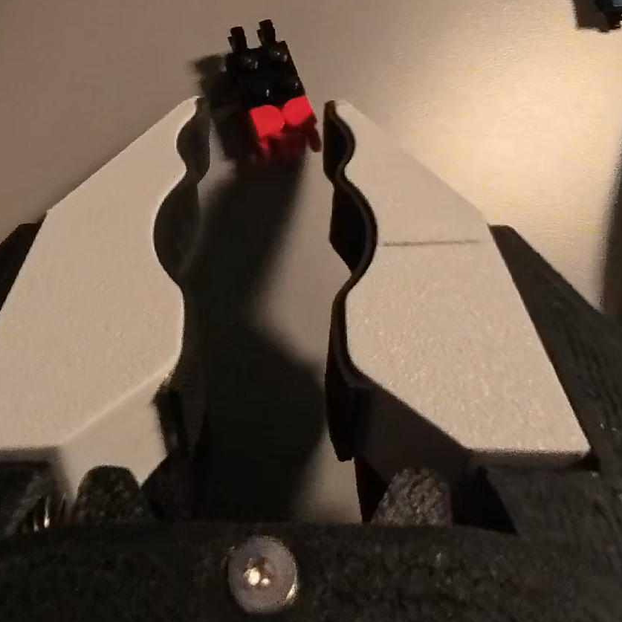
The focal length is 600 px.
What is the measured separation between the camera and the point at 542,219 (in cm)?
17.0

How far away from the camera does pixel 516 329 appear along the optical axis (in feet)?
0.27

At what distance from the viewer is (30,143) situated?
0.445 ft

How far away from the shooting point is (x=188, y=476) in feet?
0.47

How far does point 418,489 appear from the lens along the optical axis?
6.7 cm

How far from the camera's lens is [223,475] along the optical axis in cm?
14.4

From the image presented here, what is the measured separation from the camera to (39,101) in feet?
0.45

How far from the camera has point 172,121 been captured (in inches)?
4.51
